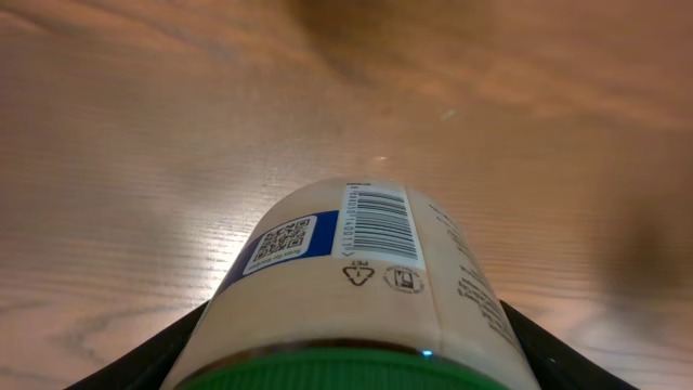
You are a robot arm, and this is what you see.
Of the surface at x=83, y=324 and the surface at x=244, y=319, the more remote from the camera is the surface at x=83, y=324.
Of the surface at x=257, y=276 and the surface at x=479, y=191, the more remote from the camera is the surface at x=479, y=191.
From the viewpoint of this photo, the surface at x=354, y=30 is 23.2cm away.
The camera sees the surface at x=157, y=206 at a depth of 24.4cm.
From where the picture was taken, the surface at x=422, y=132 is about 26.1cm away.
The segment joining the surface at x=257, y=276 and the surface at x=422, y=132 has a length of 21.4cm.
